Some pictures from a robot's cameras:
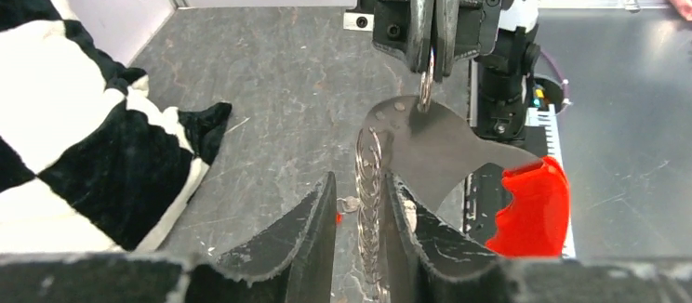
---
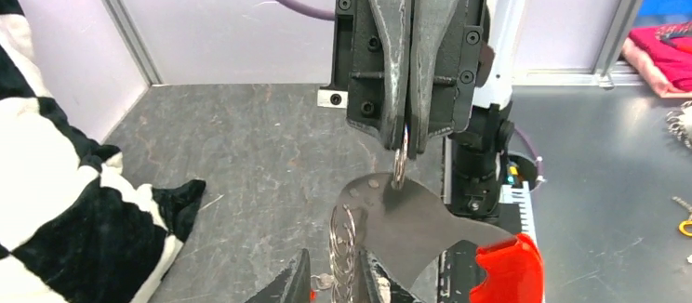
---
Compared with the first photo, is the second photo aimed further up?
Yes.

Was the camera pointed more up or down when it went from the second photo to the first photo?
Down.

